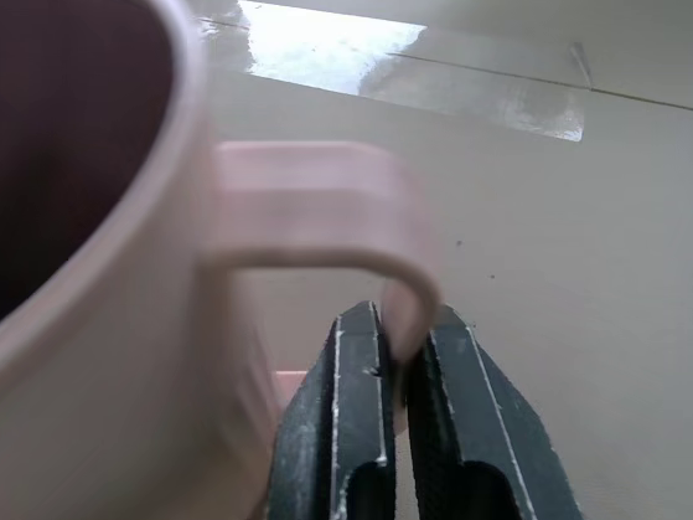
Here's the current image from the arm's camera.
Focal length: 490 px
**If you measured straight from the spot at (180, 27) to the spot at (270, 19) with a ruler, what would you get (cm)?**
20 centimeters

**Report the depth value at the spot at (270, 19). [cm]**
24 centimeters

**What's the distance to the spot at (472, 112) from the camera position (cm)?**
18 centimeters

